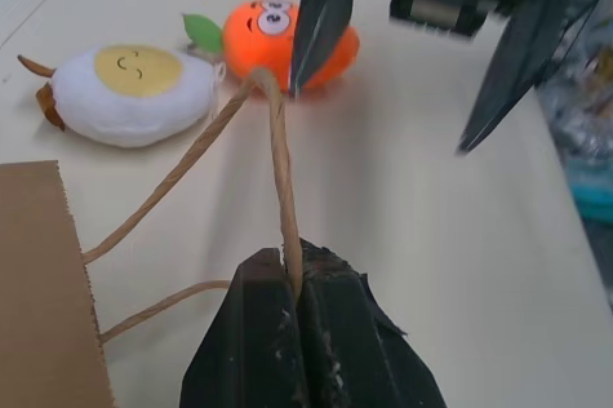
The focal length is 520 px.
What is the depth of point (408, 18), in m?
0.214
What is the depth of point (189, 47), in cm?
38.1
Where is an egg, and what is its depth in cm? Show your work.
Location: (129, 91)
Opposite edges: (36, 96), (214, 96)
Size in pixels = 214 − 36 = 178 px
Real size ≈ 10.1 cm
Depth = focal length × real size / size in pixels = 520 × 10.1 / 178 = 29.5 cm
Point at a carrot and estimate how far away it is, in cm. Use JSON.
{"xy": [281, 41], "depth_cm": 31.5}
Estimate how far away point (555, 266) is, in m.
0.276
